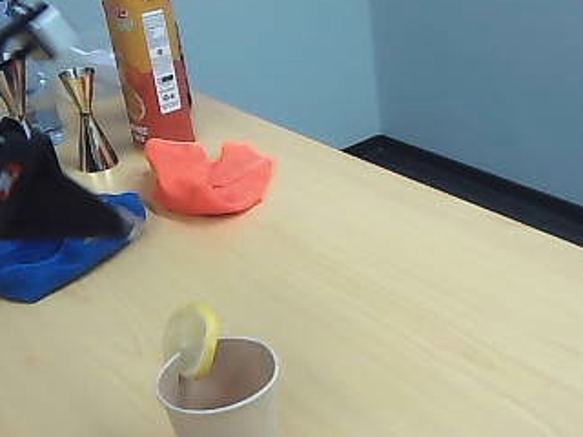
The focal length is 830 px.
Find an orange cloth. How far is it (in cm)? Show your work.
Pixel: (208, 175)
Edges: (153, 177), (271, 179)
Size in the image = √((271 − 153)² + (179 − 177)²) = 118 px
True size ≈ 13.6 cm
Depth = focal length × true size ÷ size in the image = 830 × 13.6 ÷ 118 = 95.7 cm
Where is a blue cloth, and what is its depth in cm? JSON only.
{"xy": [44, 255], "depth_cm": 84.0}
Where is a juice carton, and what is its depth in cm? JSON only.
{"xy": [143, 51], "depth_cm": 104.0}
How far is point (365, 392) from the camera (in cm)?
62.5
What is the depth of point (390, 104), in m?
2.87
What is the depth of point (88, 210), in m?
0.47
